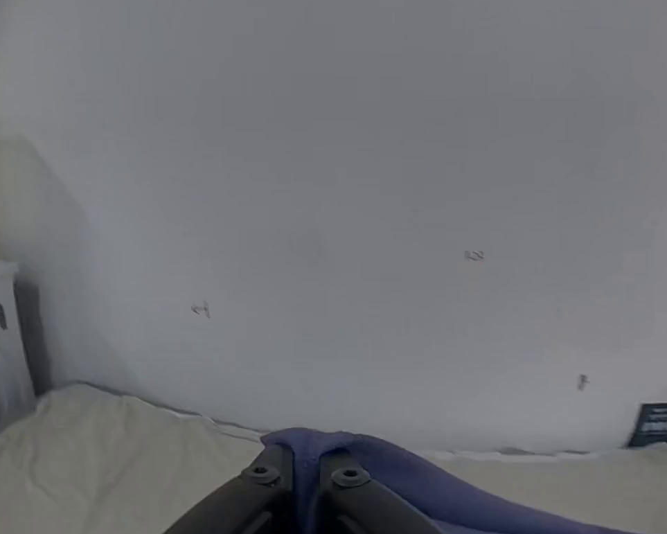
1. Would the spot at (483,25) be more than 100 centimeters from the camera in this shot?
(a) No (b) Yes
a
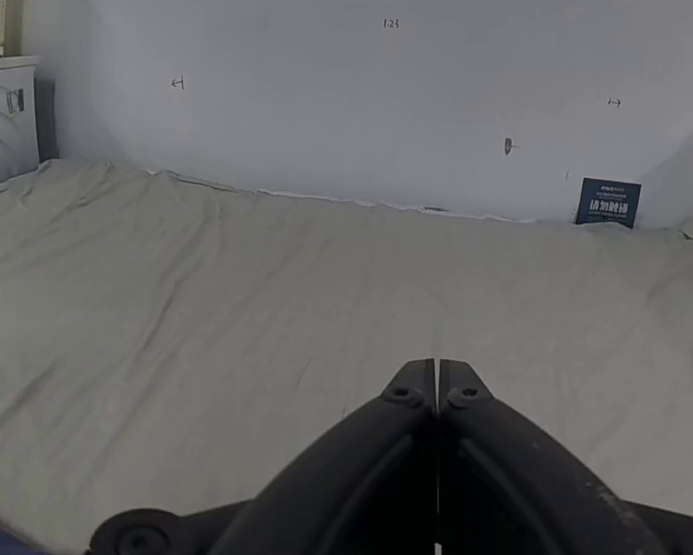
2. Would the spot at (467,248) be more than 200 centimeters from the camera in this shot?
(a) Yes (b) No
b
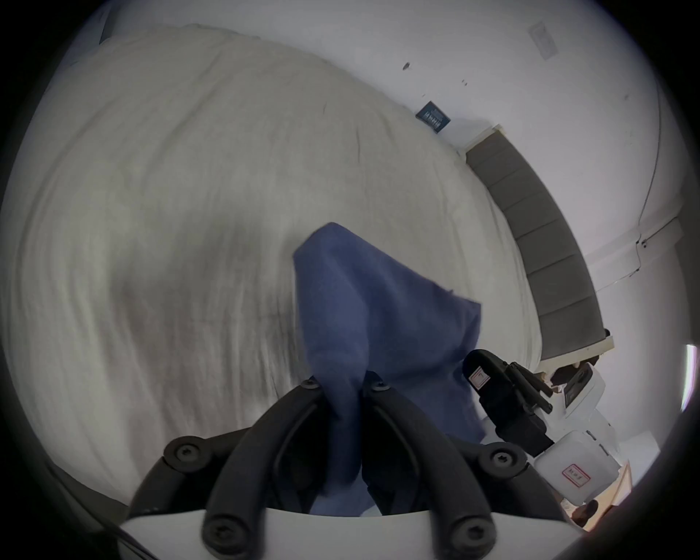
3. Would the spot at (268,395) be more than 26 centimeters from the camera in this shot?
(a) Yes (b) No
b
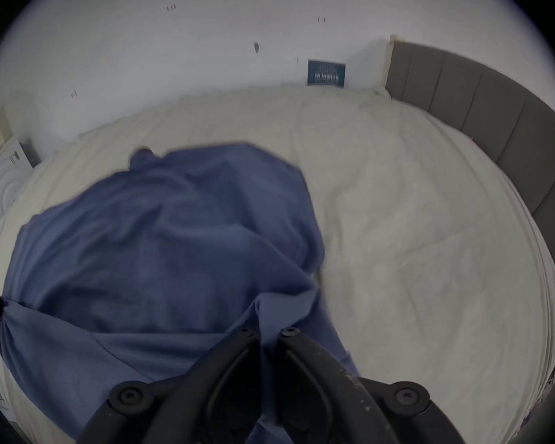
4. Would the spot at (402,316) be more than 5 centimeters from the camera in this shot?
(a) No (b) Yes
b
